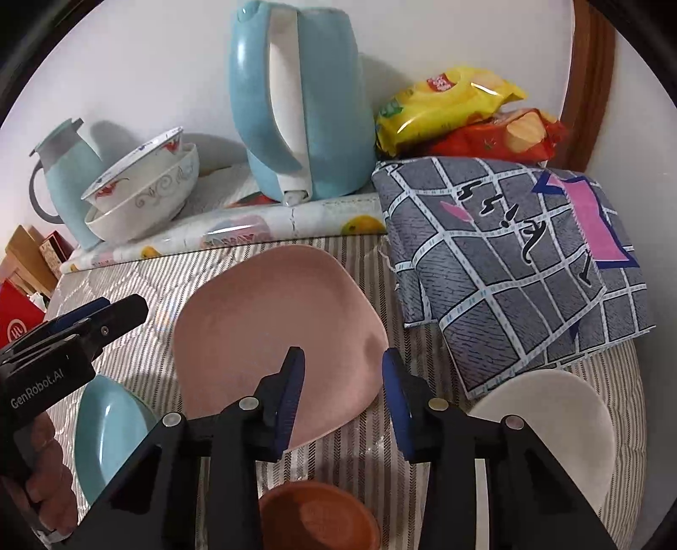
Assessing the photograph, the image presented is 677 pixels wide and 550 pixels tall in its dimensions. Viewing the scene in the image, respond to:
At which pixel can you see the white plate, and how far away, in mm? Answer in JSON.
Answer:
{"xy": [546, 427], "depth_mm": 106}

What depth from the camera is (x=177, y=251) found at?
0.245 m

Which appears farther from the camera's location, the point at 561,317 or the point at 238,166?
the point at 238,166

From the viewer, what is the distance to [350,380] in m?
0.162

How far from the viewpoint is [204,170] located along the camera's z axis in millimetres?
366

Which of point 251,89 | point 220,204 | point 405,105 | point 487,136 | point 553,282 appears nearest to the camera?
point 251,89

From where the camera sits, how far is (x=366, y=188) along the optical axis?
0.865ft

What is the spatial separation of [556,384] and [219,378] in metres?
0.215

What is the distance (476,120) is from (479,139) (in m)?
0.027

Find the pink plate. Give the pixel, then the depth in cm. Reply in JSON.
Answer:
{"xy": [271, 330], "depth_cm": 18.8}

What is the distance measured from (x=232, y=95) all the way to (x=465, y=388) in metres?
0.228

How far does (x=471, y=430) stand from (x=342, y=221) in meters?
0.190

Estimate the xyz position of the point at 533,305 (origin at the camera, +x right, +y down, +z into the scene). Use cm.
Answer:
(11.6, 1.1, 12.9)

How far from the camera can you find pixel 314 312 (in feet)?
0.625

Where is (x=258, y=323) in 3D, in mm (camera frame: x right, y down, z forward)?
(-66, 27, 191)

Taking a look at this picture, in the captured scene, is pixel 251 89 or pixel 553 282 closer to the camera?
pixel 251 89

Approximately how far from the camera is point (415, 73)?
25.7 centimetres

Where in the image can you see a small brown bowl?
(317, 521)

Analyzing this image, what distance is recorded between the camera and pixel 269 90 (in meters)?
0.126

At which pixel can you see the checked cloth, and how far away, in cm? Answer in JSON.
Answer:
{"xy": [512, 262], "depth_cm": 15.4}

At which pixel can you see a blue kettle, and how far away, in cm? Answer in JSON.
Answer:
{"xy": [296, 106], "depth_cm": 17.4}

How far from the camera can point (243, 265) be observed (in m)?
0.196
